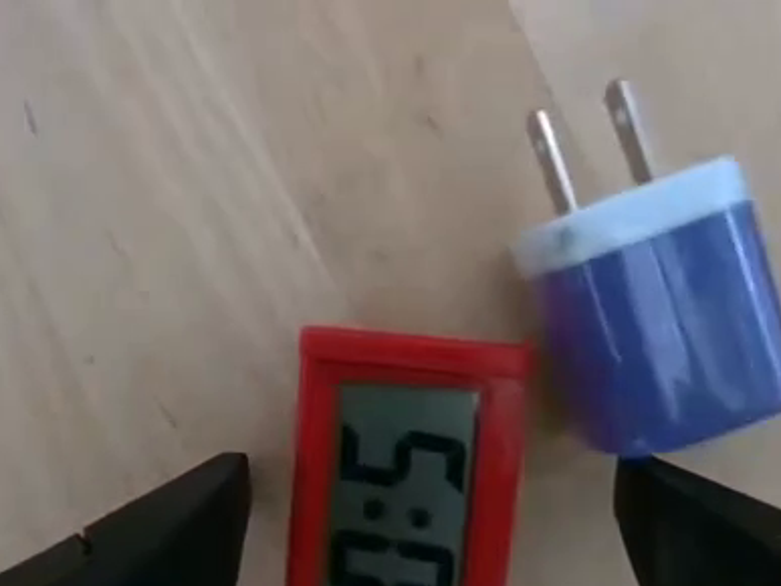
The blue plug charger lies to the gripper's right.
Measured from the fingertips, the red digital timer is 14 millimeters away.
In the gripper's own frame, the blue plug charger's up/down displacement from the approach line is 33 millimeters up.
The blue plug charger sits 87 millimeters from the camera.
